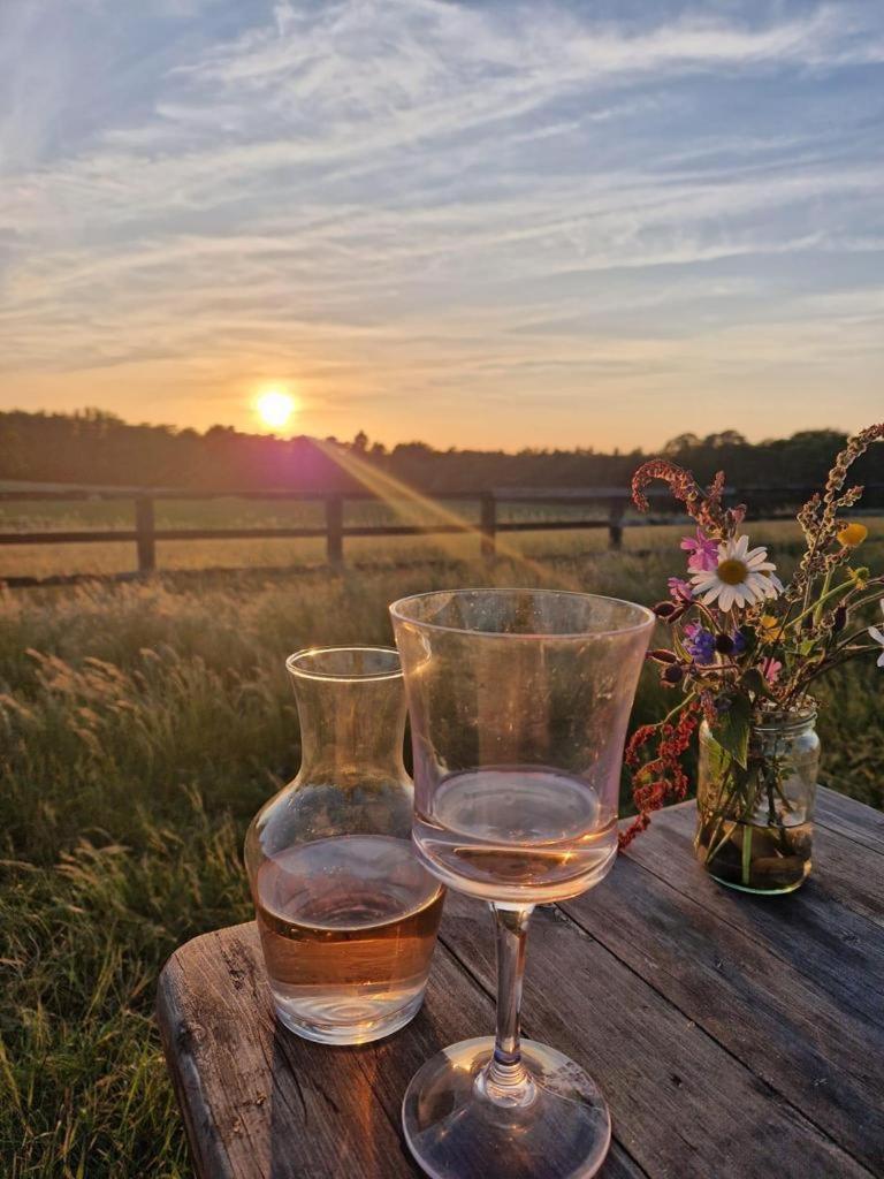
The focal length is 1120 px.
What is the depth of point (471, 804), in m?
0.432
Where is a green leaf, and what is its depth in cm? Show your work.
Position in the image: (734, 729)
Edge pixels: (734, 760), (737, 696)
Apparent size = √((737 − 734)² + (760 − 696)²) = 64 px
True size ≈ 3.4 cm
Distance = focal length × true size / apparent size = 1120 × 3.4 / 64 = 59.5 cm
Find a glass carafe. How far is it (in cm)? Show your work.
Position in the image: (344, 856)
Edge pixels: (344, 647), (344, 1040)
Apparent size = 1040 − 647 = 393 px
True size ≈ 17.6 cm
Distance = focal length × true size / apparent size = 1120 × 17.6 / 393 = 50.2 cm
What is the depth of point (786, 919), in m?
0.597
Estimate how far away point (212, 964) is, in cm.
56.8
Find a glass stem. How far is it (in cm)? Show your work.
Position in the image: (505, 1041)
Edge pixels: (508, 1105), (510, 910)
Apparent size = √((510 − 508)² + (1105 − 910)²) = 195 px
True size ≈ 8.0 cm
Distance = focal length × true size / apparent size = 1120 × 8.0 / 195 = 45.9 cm
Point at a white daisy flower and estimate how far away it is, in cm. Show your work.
Position in the image: (738, 577)
Edge pixels: (693, 588), (776, 567)
Apparent size = √((776 − 693)² + (588 − 567)²) = 86 px
True size ≈ 4.4 cm
Distance = focal length × true size / apparent size = 1120 × 4.4 / 86 = 57.3 cm
